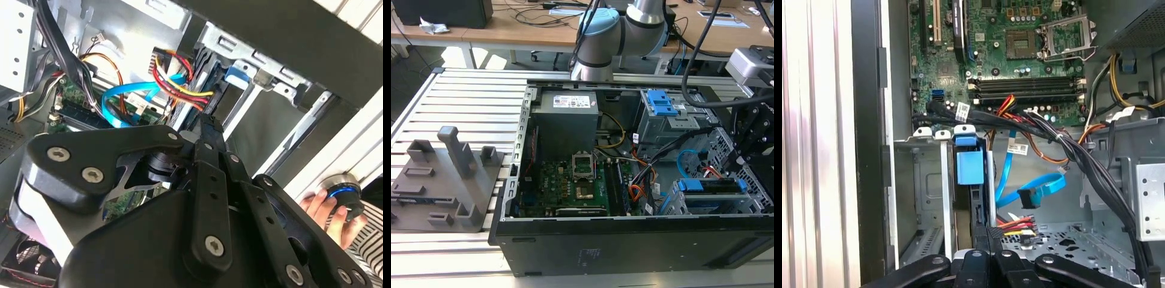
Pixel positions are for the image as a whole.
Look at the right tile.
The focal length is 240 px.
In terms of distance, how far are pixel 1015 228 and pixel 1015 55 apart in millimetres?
240

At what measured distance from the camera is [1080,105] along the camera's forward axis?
1.082ft

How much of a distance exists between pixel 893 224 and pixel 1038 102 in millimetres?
244

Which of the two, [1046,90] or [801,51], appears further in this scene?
[801,51]

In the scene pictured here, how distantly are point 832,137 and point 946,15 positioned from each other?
244 mm

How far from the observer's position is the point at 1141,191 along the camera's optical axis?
0.187 m

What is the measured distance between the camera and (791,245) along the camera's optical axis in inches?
13.73

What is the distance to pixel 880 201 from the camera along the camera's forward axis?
175 mm

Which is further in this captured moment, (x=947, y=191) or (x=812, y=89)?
(x=812, y=89)

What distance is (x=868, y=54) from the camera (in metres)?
0.177

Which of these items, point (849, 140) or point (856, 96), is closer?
point (856, 96)

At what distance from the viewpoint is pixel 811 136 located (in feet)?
1.157

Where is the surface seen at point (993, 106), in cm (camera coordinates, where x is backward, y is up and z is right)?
(-32.9, 5.5, 3.0)

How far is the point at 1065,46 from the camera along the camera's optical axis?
334 millimetres

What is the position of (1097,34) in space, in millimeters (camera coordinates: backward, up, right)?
(-305, 144, 163)

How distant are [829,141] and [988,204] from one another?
0.279 metres

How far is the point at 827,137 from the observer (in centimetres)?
35.2

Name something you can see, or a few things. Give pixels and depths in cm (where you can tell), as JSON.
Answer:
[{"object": "disk", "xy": [969, 167], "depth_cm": 19.2}, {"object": "light-blue cable", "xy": [1006, 169]}]
